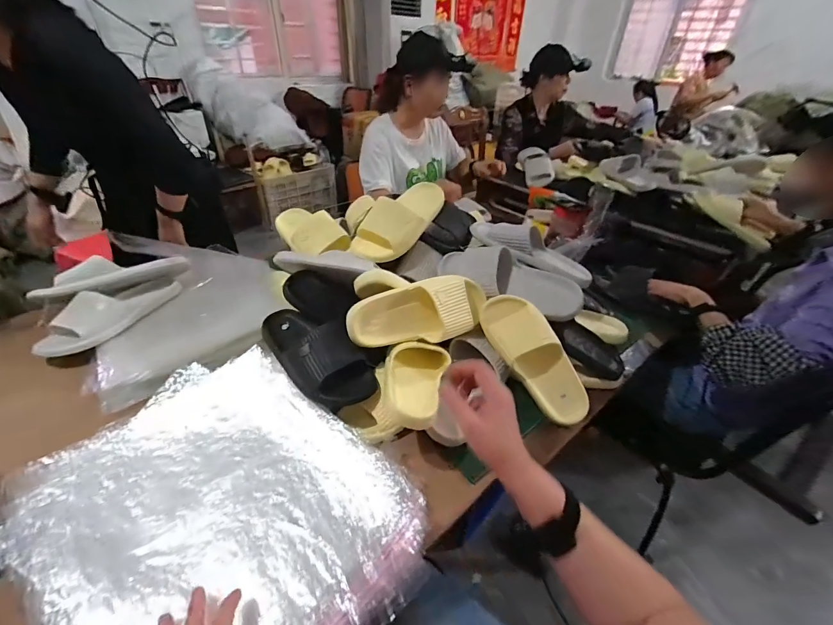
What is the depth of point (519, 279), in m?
0.666
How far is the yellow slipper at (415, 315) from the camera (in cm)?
63.7
